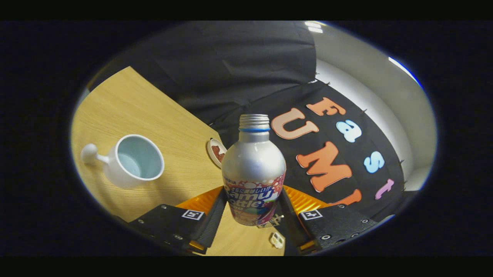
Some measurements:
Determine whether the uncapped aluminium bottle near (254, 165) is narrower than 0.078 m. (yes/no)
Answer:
Yes
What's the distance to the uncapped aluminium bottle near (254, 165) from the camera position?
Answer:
About 0.099 m
